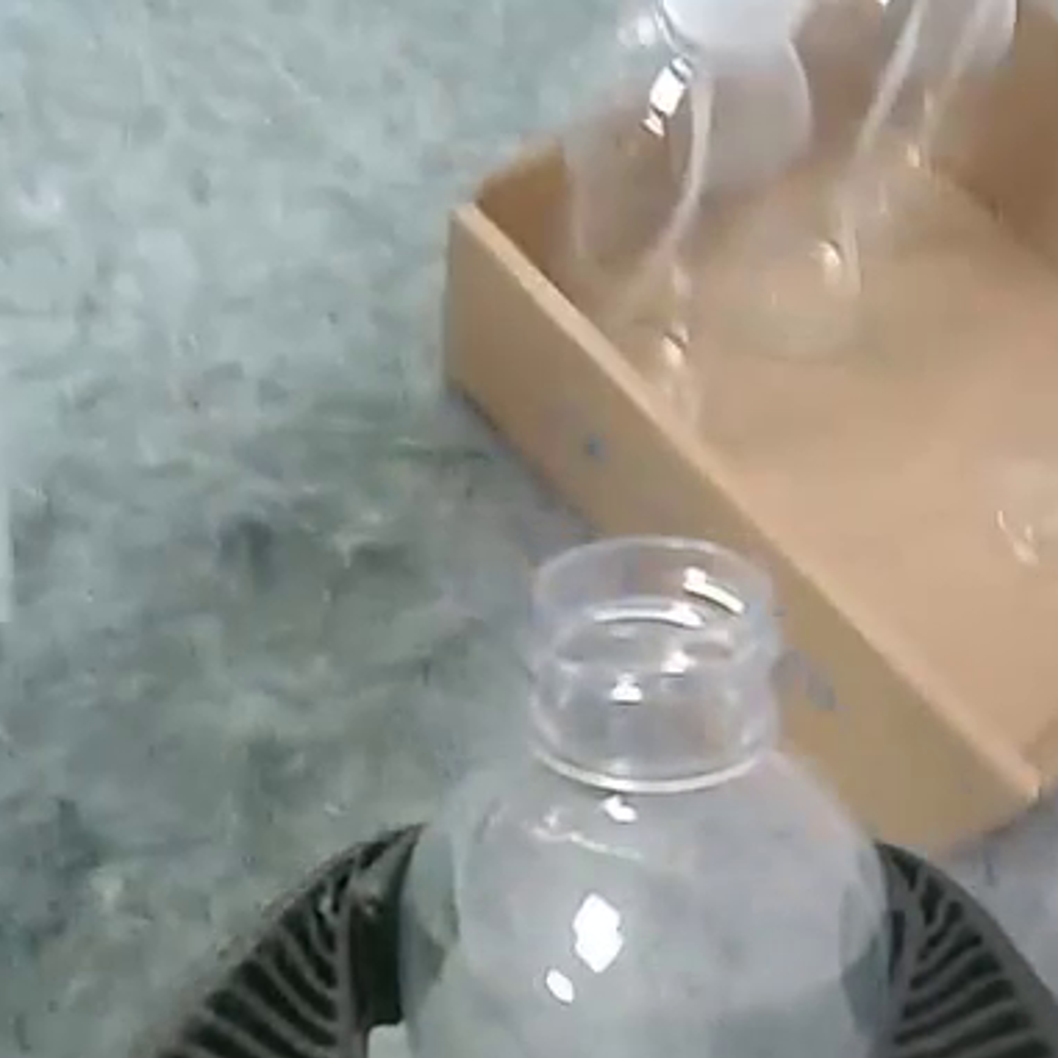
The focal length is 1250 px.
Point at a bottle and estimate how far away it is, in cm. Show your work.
Position in the image: (645, 945)
Opposite edges: (404, 935), (884, 935)
Size in the image = 884 - 404 = 480 px
True size ≈ 4.5 cm
Distance = focal length * true size / size in the image = 1250 * 4.5 / 480 = 11.7 cm
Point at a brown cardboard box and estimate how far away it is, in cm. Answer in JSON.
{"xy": [1014, 653], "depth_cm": 29.7}
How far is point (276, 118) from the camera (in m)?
0.326
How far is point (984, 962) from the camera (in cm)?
11.1
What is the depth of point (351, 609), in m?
0.270
